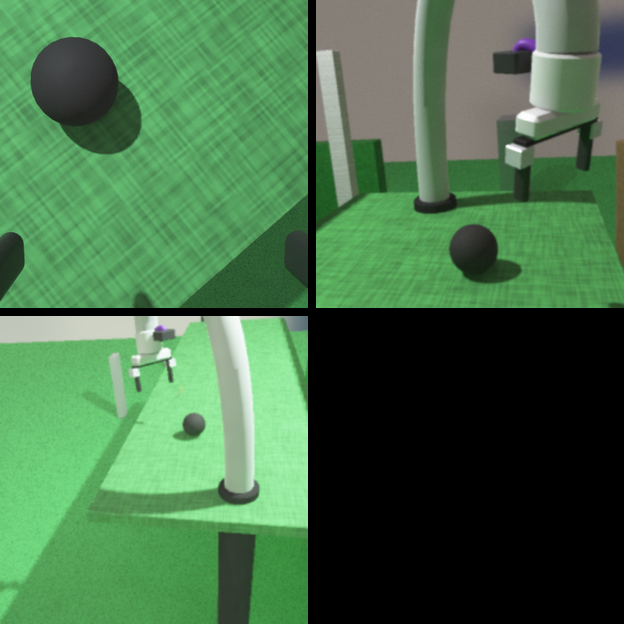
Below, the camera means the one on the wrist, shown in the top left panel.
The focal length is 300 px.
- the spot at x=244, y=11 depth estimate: 29.1 cm
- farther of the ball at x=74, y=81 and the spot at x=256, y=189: The spot at x=256, y=189
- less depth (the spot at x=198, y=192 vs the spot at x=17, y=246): The spot at x=17, y=246
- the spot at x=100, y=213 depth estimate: 25.4 cm
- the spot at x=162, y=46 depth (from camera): 27.6 cm
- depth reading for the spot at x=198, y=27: 28.3 cm
